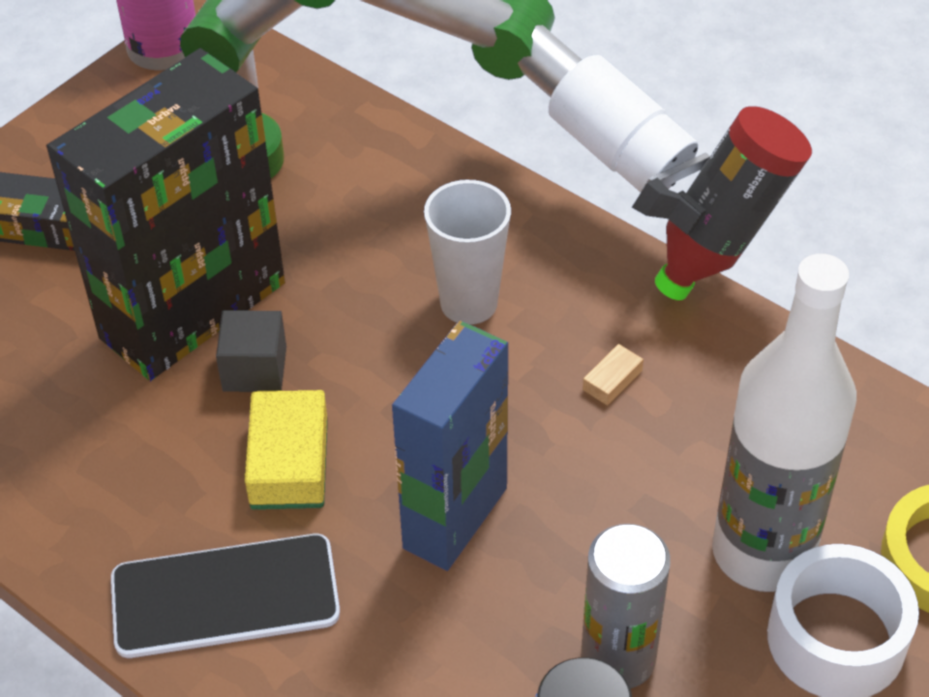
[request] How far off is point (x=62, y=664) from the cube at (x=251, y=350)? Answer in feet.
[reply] 3 ft
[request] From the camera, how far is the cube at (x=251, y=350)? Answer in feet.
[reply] 4 ft
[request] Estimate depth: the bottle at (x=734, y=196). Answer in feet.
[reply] 4 ft
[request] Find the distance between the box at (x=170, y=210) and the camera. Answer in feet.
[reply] 4 ft
